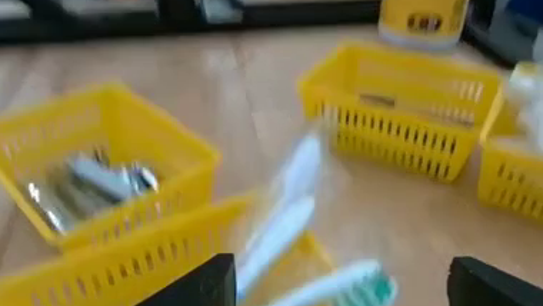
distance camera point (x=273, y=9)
Measured from the camera, point (x=273, y=9) is 663 millimetres away.
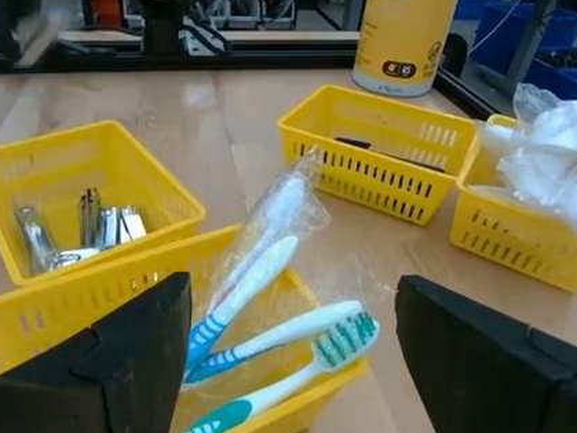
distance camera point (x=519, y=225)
Measured from the camera, point (x=519, y=225) is 316 millimetres away.
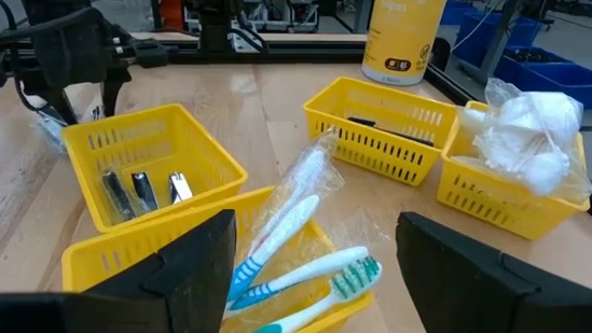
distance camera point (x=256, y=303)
Measured from the camera, point (x=256, y=303) is 205 millimetres away.
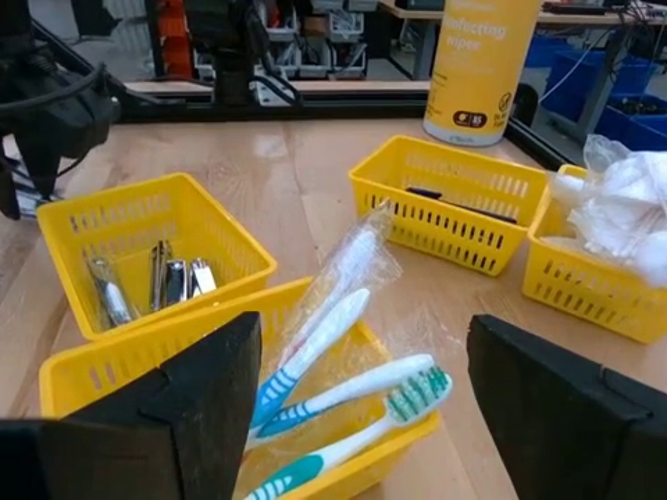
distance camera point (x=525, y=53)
Measured from the camera, point (x=525, y=53) is 546 millimetres away.
